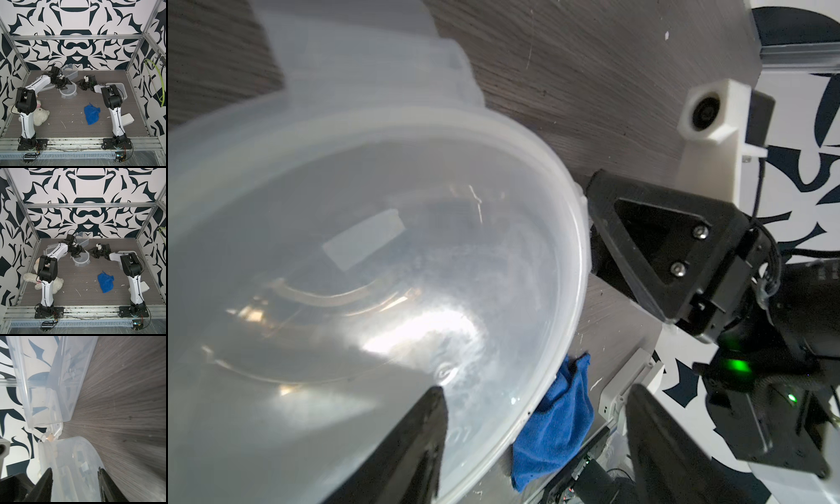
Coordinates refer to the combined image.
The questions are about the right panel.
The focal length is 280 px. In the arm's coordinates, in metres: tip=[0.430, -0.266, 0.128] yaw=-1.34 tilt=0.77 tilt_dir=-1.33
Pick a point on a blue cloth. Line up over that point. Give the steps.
Blue cloth: at (556, 427)
Going straight down, the gripper lands at: (403, 273)
Gap right in the image: about 0.111 m
Gap up in the image: about -0.224 m
Image right, in the arm's axes = (cos(yaw), sin(yaw)) = (cos(-1.34), sin(-1.34)) = (0.229, -0.973)
Image up, in the arm's axes = (-sin(yaw), cos(yaw)) = (0.973, 0.229)
Move = gap right * image right + gap up * image up = 0.111 * (0.229, -0.973) + (-0.224) * (0.973, 0.229) = (-0.193, -0.159) m
Target = tip + move = (0.430, -0.266) + (-0.193, -0.159) = (0.237, -0.425) m
Length of the move = sqrt((-0.193)^2 + (-0.159)^2) = 0.250 m
Lined up before the move (within 0.02 m)? 0.250 >= 0.02, so no
